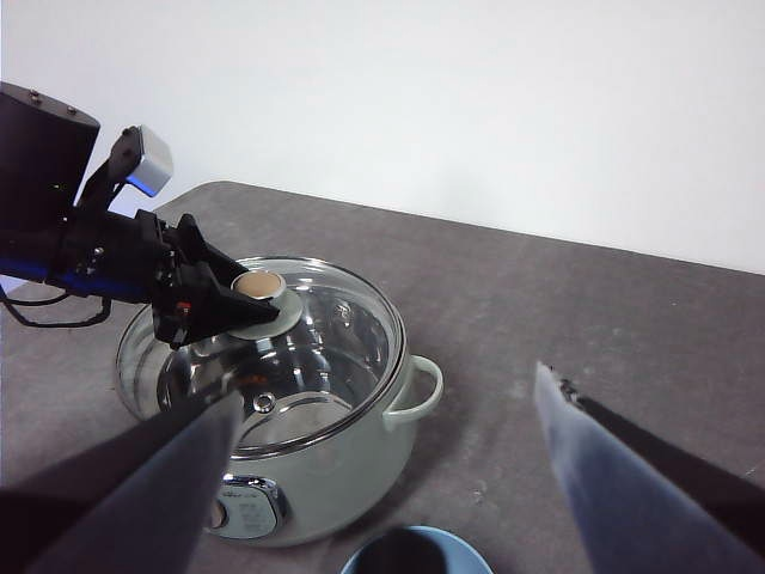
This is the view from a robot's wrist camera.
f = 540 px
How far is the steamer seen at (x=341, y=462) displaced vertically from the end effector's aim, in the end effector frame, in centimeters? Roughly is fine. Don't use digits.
Twenty centimetres down
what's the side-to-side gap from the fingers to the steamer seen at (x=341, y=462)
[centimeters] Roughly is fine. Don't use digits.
Four centimetres to the left
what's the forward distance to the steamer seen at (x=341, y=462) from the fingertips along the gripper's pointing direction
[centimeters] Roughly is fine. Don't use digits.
Twenty-two centimetres
